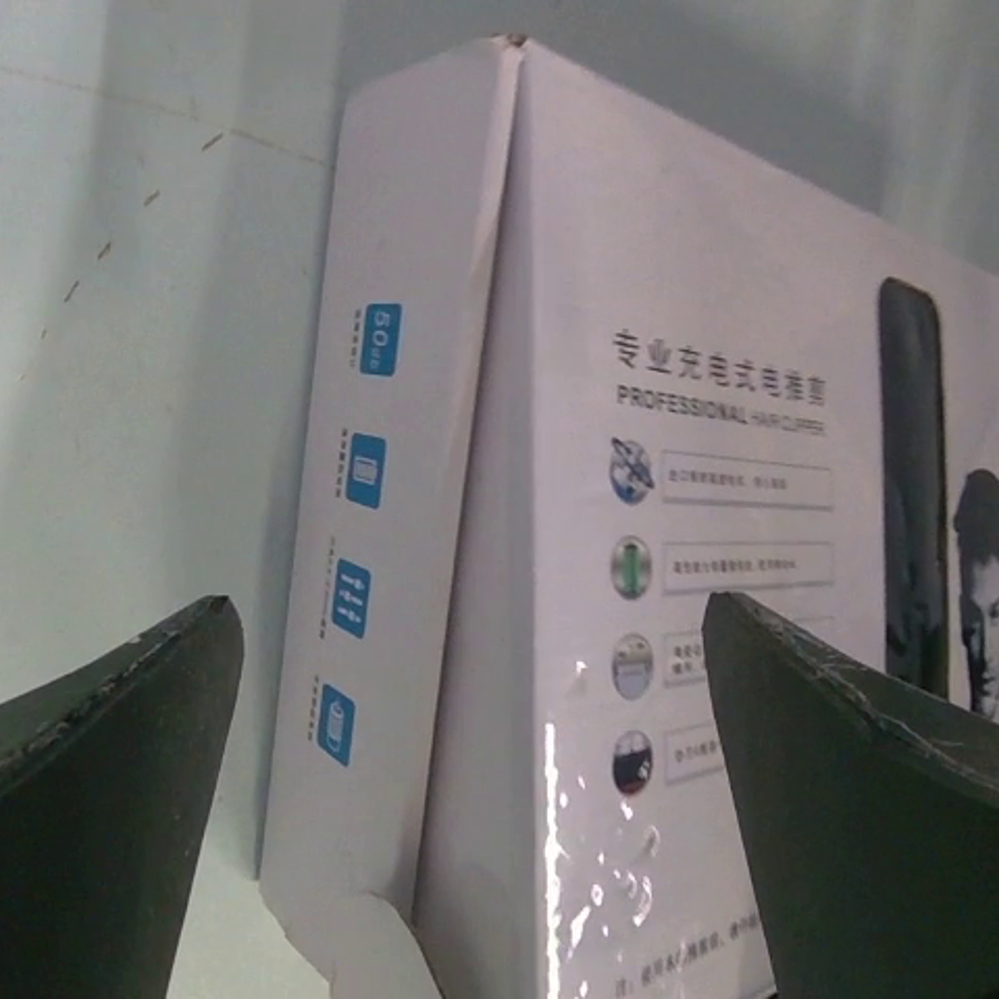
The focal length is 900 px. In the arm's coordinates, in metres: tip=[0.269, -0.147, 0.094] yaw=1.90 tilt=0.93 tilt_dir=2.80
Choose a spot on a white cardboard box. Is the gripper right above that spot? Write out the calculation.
White cardboard box: at (639, 302)
Where the gripper would land: (238, 526)
Error right in the picture ≈ 0.060 m
Error up in the picture ≈ 0.051 m
Picture right, in the arm's axes = (cos(yaw), sin(yaw)) = (cos(1.90), sin(1.90)) = (-0.323, 0.946)
Picture up, in the arm's axes = (-sin(yaw), cos(yaw)) = (-0.946, -0.323)
Move = error right × picture right + error up × picture up = 0.060 × (-0.323, 0.946) + 0.051 × (-0.946, -0.323) = (-0.068, 0.040) m
Target = tip + move = (0.269, -0.147) + (-0.068, 0.040) = (0.201, -0.107) m
Length of the move = √((-0.068)² + 0.040²) = 0.079 m
Lined up (within 0.02 m)? 0.079 ≥ 0.02, so no
